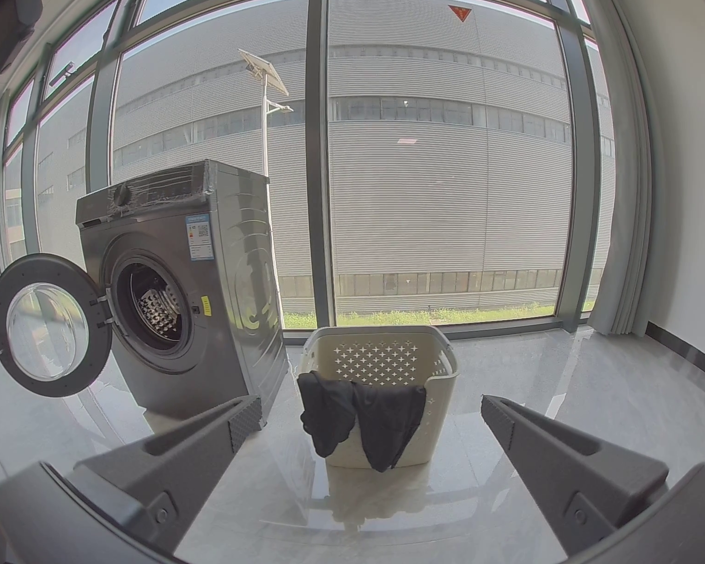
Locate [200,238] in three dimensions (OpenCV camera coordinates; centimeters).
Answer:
(-36.7, -10.3, 52.1)

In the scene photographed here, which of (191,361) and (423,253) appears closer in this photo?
(191,361)

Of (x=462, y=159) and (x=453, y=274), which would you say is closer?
(x=462, y=159)

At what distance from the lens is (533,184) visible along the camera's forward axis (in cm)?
104.5

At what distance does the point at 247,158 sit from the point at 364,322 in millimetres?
1042

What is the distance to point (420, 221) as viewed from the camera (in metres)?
1.130

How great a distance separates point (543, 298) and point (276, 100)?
1877mm

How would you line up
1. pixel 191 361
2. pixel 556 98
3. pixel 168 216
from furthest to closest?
pixel 556 98 → pixel 191 361 → pixel 168 216

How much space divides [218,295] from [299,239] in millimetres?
639

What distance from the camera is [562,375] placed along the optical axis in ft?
2.709

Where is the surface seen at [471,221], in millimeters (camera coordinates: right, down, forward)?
(608, -309, 1121)

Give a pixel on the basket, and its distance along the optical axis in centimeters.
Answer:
(384, 365), 75.0 centimeters

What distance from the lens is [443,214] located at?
1115 millimetres

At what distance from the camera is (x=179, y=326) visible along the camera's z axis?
0.715 metres

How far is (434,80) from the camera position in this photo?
90.1cm

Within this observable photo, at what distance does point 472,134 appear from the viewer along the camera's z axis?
986 millimetres

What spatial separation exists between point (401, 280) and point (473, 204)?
1.765 feet

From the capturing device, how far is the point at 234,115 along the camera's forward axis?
990mm
